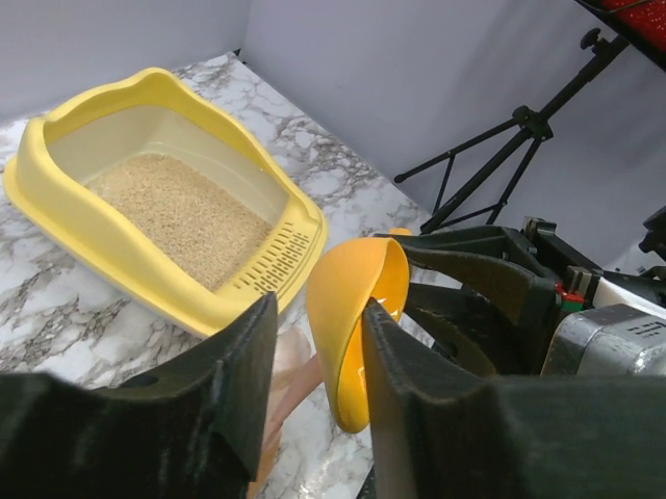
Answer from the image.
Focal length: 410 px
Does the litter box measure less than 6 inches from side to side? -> no
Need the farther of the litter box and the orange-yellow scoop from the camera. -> When the litter box and the orange-yellow scoop are compared by camera distance, the farther is the litter box.
